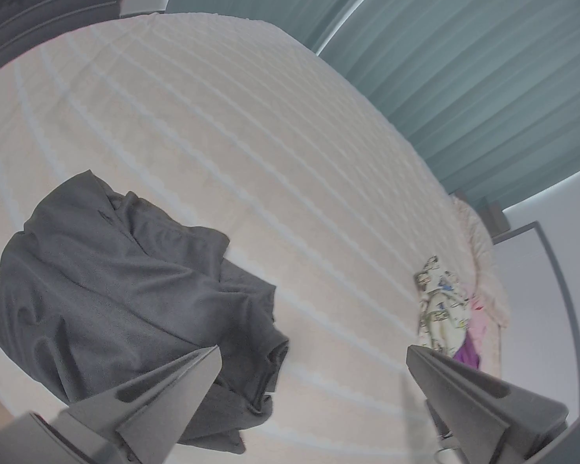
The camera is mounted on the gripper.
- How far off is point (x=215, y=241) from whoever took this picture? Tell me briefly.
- Close to 21.2 centimetres.
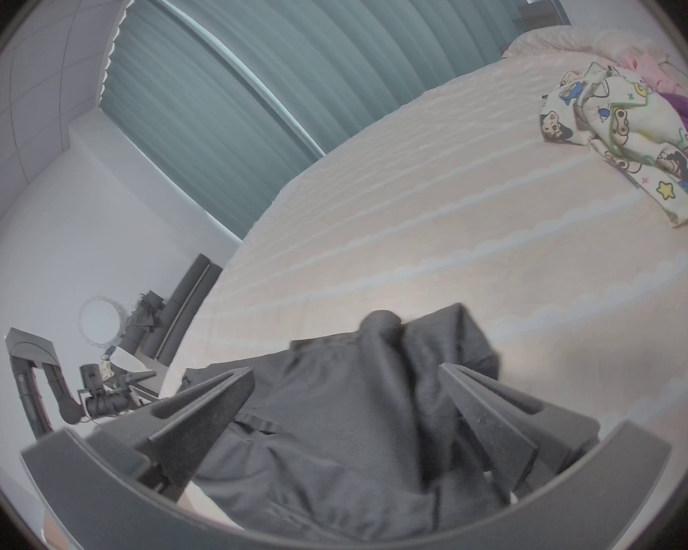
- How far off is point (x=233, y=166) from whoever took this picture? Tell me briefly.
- Close to 158.4 centimetres.
